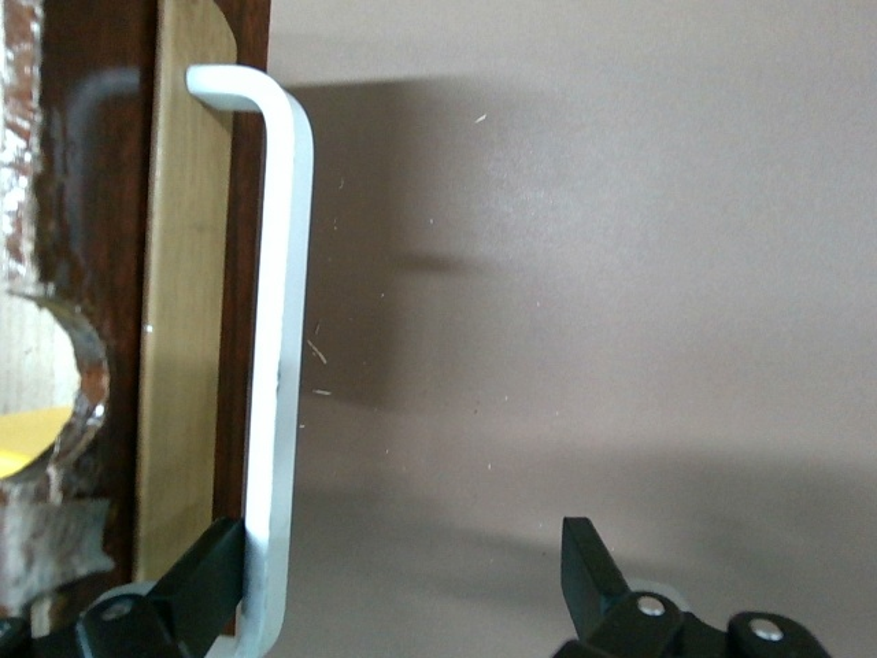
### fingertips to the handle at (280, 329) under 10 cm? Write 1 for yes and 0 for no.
1

